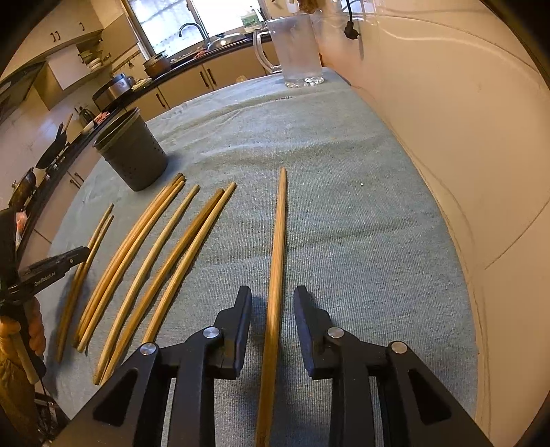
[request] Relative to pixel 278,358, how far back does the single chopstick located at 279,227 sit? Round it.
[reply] 4 centimeters
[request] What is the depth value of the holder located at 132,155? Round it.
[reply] 21 centimeters
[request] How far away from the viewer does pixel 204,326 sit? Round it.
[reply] 13 centimeters
